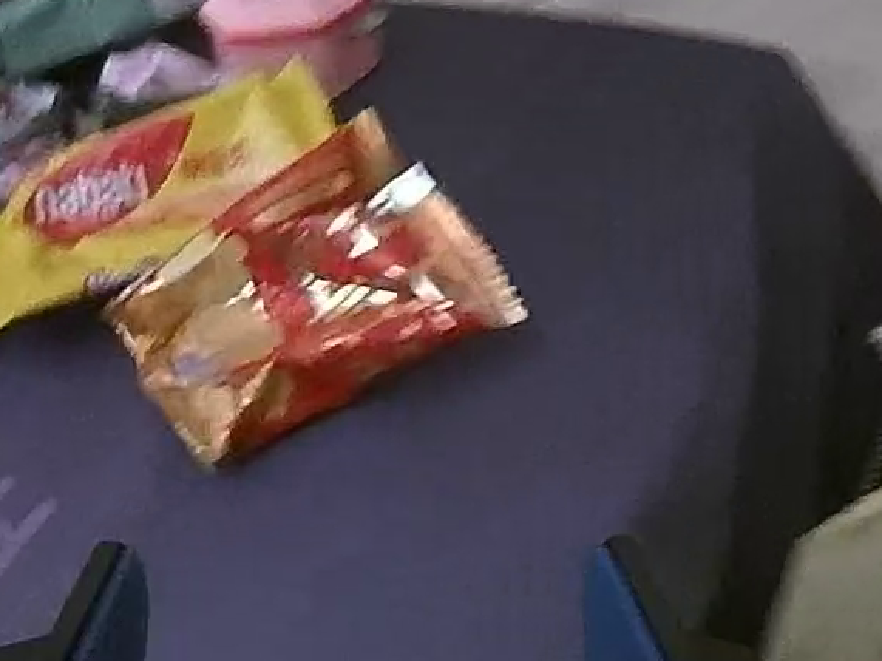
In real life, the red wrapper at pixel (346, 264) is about 88 mm long.
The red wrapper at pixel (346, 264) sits 234 mm from the camera.
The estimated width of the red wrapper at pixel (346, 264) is 57 mm.
